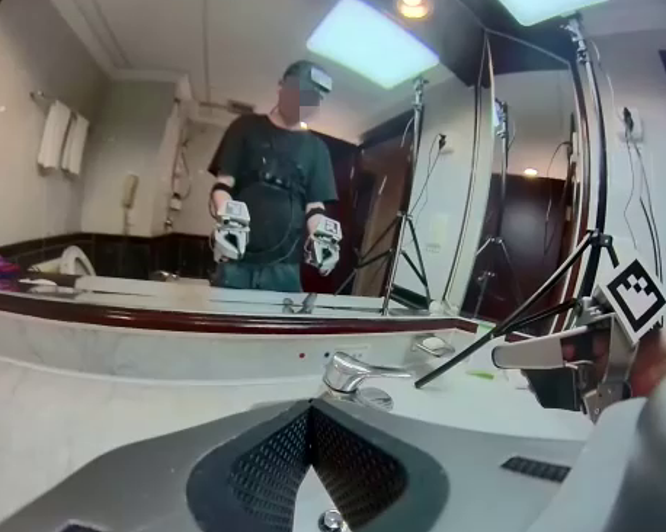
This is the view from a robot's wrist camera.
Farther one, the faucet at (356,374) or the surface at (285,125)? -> surface at (285,125)
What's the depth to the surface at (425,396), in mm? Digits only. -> 413
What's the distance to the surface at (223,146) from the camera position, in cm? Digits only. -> 78.1
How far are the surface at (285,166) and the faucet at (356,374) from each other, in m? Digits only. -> 0.830
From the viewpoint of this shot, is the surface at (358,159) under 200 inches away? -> Yep
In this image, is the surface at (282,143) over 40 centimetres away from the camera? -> Yep
